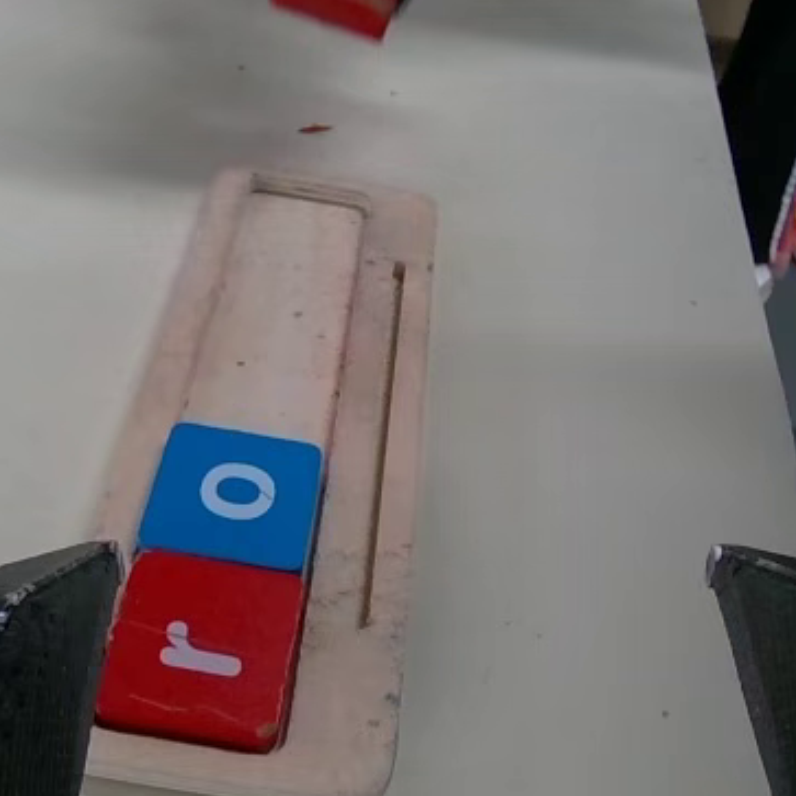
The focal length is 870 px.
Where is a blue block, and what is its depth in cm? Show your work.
Location: (233, 496)
Endpoints: (154, 483), (316, 510)
Span in pixels = sqrt((316 - 154)**2 + (510 - 483)**2) = 164 px
Actual span ~ 3.2 cm
Distance from the camera = focal length * actual span / span in pixels = 870 * 3.2 / 164 = 17.0 cm
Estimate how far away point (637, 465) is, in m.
0.197
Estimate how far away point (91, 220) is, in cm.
22.3
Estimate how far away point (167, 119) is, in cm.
25.3
